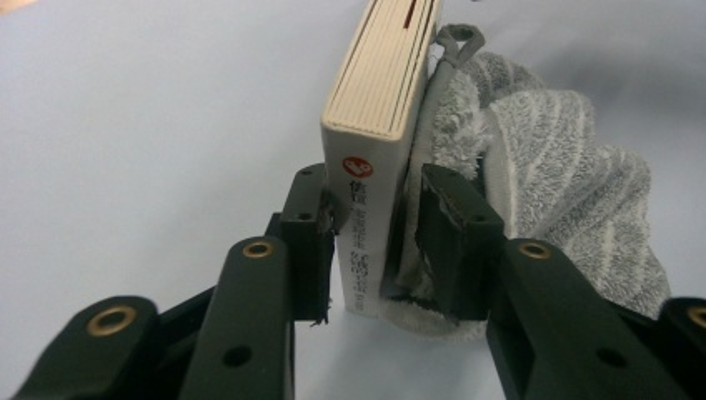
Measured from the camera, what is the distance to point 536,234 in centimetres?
13.0

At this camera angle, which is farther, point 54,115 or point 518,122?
point 54,115

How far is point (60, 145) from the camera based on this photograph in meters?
0.22

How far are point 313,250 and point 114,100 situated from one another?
0.767 feet

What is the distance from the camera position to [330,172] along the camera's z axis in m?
0.09

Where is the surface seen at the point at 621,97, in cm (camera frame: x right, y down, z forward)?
(19.4, -7.3, 25.6)

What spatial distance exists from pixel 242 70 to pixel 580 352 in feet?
0.86

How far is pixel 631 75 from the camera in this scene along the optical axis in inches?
10.55

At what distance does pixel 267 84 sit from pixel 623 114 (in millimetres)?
249

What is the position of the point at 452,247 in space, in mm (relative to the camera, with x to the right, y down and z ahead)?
(23, 11, 83)

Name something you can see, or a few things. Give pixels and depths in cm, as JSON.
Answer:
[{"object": "book", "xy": [377, 125], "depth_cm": 7.5}]

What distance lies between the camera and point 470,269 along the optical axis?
81 mm

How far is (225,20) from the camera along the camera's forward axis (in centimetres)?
29.0

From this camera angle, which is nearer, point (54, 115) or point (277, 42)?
point (54, 115)

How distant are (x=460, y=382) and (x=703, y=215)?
0.580 ft

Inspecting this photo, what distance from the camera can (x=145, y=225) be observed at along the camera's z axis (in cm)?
19.5

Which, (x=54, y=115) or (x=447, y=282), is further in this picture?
(x=54, y=115)

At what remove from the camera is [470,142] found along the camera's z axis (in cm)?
12.1
